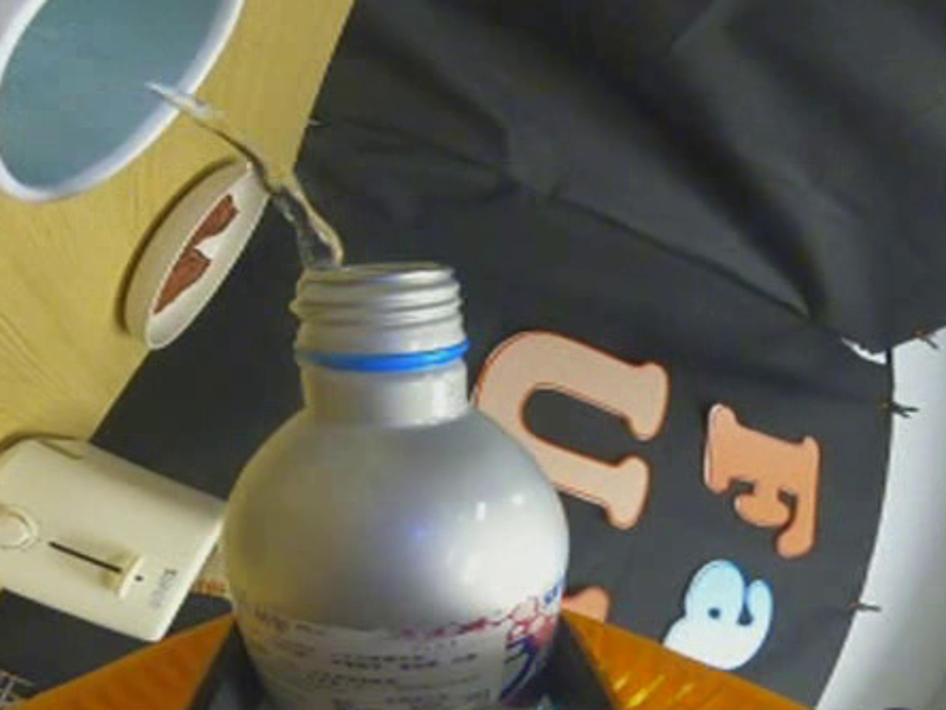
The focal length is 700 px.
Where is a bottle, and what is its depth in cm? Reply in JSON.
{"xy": [390, 511], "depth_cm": 10.4}
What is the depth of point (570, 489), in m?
0.902
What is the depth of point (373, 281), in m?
0.105
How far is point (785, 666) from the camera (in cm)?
90.0
